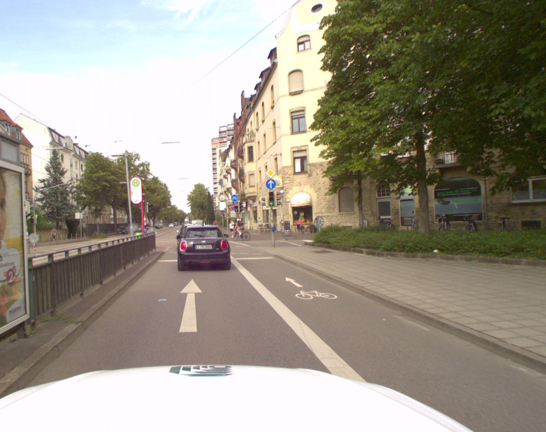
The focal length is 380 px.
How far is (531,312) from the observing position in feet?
19.7

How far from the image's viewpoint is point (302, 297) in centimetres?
757

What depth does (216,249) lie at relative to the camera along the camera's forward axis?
1133cm

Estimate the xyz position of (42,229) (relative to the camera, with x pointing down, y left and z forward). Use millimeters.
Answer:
(1518, 26936, 39885)

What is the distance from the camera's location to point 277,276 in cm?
1039

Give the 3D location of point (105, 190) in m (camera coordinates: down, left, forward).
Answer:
(-4.25, 27.82, 58.50)

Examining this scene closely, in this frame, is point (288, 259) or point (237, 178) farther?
point (237, 178)

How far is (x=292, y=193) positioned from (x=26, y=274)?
30.4 meters

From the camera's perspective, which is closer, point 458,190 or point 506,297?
point 506,297

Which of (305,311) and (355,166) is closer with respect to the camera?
(305,311)

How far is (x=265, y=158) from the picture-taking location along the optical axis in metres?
42.8

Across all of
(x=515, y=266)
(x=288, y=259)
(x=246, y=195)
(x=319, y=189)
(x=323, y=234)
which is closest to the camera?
(x=515, y=266)

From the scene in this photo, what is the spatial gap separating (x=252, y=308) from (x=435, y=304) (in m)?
2.87

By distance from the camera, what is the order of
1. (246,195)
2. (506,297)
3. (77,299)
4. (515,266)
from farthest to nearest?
(246,195), (515,266), (506,297), (77,299)

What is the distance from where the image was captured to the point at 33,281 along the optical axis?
4528 mm

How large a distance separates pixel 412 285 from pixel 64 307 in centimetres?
658

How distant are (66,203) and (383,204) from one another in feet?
130

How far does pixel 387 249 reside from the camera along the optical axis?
1318cm

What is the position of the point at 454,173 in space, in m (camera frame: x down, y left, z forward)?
(-2.82, -11.91, 29.03)

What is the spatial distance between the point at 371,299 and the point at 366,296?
0.92 feet

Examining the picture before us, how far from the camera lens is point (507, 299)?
6837 millimetres

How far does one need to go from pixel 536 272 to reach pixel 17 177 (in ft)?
32.2

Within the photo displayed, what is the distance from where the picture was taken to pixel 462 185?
33734 mm
